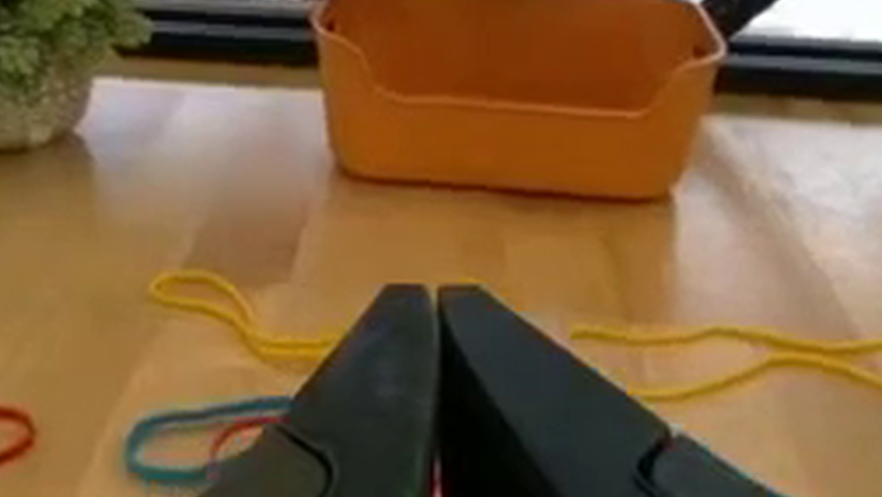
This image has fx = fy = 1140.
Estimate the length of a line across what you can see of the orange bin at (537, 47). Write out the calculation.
Physical size ~ 18.6 cm
Edges: (322, 70), (710, 100)
Apparent size = sqrt((710 - 322)**2 + (100 - 70)**2) = 389 px
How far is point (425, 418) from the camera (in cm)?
7.7
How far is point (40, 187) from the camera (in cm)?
57.0
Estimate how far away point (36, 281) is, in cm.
48.2
